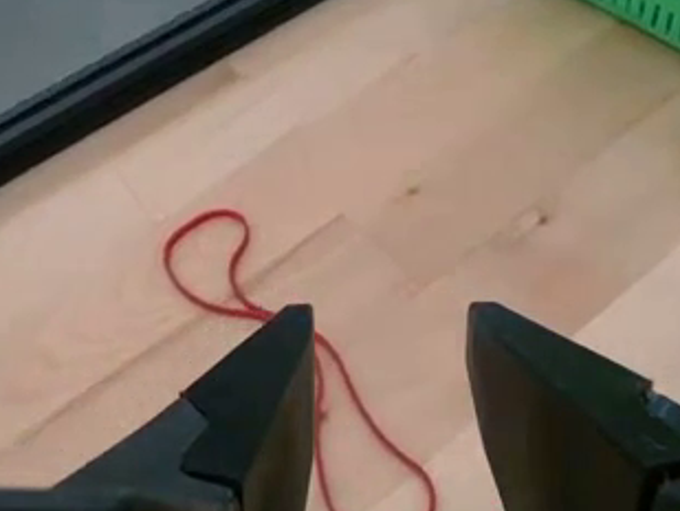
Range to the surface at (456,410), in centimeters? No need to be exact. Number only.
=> 23
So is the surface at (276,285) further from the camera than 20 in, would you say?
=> No
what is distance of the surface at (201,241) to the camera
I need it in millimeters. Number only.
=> 280
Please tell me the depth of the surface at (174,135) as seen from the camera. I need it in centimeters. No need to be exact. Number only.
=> 31
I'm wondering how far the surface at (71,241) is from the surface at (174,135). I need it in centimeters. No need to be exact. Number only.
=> 7
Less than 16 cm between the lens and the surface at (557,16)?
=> No
